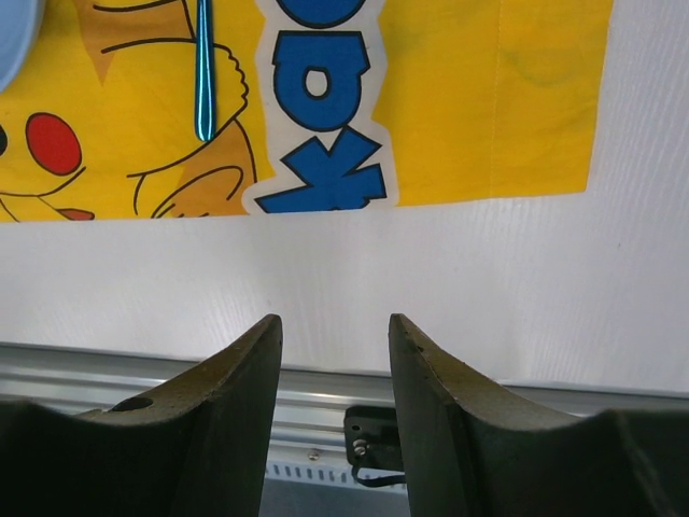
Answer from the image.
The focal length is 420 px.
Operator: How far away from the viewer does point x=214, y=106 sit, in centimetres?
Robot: 21.2 centimetres
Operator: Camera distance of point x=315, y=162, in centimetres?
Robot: 22.2 centimetres
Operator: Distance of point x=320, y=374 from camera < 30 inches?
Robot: yes
